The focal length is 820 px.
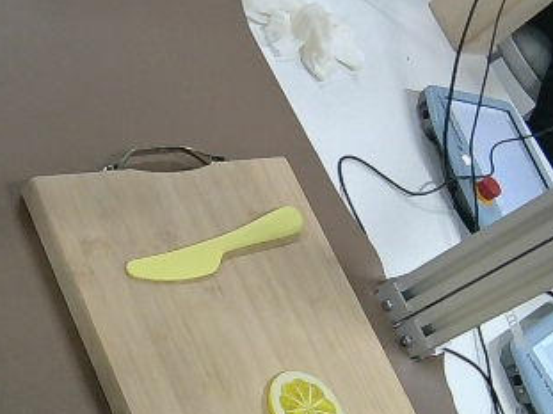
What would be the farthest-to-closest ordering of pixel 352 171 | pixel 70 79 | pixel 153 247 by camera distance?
pixel 352 171 > pixel 70 79 > pixel 153 247

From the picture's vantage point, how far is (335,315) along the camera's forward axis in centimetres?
61.1

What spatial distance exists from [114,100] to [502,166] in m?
0.664

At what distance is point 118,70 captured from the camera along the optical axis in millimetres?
625

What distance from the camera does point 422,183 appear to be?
1032mm

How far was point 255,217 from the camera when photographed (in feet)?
1.994

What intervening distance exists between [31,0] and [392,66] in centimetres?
63.1

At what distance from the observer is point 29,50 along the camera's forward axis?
0.576 meters

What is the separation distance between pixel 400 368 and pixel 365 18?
2.115 feet

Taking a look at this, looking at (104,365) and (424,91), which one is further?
(424,91)

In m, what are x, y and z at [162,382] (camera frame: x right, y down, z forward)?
(-0.068, 0.105, 0.481)

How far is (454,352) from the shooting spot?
89.3 centimetres

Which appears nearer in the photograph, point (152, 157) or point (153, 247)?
point (153, 247)

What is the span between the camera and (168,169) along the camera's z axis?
0.600 m

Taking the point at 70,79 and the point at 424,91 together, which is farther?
the point at 424,91

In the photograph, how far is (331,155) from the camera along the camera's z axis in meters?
0.941

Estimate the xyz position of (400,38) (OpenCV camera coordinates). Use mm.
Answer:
(175, -237, 1196)

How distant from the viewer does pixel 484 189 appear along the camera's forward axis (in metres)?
1.037

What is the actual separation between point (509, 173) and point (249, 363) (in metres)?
0.694

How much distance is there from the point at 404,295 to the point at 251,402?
0.628ft

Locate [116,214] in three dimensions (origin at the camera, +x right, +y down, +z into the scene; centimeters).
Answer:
(-10.3, 0.5, 52.6)

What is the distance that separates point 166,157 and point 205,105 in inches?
3.15

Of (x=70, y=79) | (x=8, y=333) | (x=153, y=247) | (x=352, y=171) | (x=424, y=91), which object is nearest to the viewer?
(x=8, y=333)
